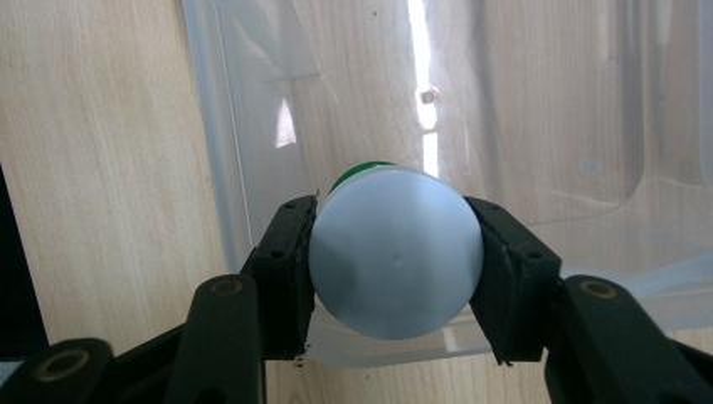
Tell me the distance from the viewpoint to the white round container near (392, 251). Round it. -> 0.08 m, roughly.
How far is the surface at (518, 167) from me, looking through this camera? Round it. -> 0.19 m from the camera.
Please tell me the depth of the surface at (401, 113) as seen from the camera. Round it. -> Approximately 0.19 m.
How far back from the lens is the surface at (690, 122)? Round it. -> The surface at (690, 122) sits about 0.19 m away.
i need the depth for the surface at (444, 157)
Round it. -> 0.19 m, roughly.
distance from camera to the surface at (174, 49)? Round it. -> It's roughly 0.18 m from the lens.
